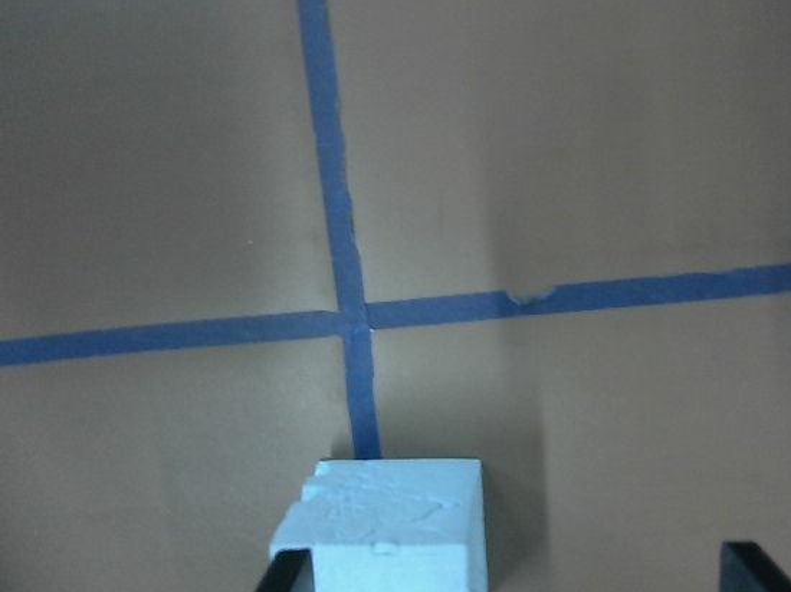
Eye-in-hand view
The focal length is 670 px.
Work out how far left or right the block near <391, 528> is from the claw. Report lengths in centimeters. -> Estimate: 3.3 centimeters to the left.
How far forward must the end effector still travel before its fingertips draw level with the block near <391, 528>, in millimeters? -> Roughly 38 millimeters ahead of the tips.
